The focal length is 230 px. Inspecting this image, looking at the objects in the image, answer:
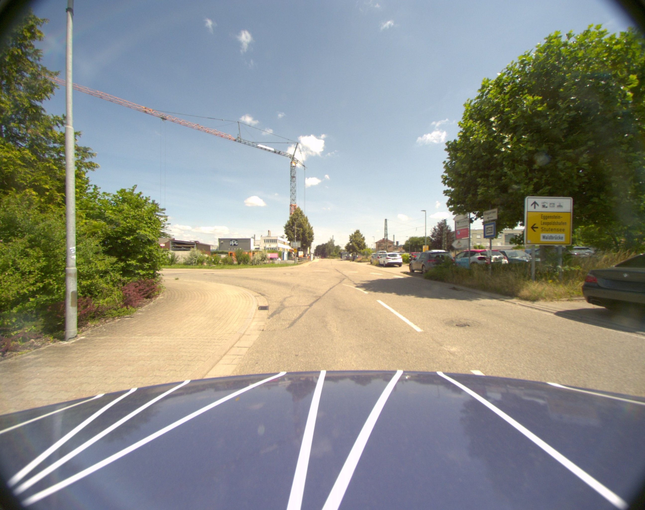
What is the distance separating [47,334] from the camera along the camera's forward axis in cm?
417

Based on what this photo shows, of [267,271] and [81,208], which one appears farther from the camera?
[267,271]

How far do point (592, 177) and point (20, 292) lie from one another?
46.5 feet

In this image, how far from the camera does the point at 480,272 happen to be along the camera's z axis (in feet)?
30.3

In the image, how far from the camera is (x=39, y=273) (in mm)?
3992

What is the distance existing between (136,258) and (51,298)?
249cm

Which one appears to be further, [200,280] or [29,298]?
[200,280]

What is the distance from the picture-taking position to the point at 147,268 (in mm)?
7656

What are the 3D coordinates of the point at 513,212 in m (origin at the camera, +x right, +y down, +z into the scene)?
(7.72, -1.83, 9.19)

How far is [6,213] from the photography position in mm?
4622

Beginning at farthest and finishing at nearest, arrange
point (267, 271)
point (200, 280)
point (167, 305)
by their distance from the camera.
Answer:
point (267, 271) → point (200, 280) → point (167, 305)

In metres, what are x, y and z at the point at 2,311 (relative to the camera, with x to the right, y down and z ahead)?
(-5.56, 0.94, 3.92)

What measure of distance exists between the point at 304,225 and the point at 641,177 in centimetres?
4149

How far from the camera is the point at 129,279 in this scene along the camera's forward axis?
693 cm

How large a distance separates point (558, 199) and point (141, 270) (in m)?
15.0

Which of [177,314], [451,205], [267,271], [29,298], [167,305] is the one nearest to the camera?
[29,298]

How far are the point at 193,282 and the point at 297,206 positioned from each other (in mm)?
47120

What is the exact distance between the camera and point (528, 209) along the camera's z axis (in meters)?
7.03

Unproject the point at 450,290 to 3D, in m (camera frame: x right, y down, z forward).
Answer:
(5.16, 1.37, 9.25)

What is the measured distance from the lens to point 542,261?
904 centimetres

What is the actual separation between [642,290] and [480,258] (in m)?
8.89

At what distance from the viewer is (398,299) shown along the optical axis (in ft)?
25.8

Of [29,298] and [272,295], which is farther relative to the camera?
[272,295]
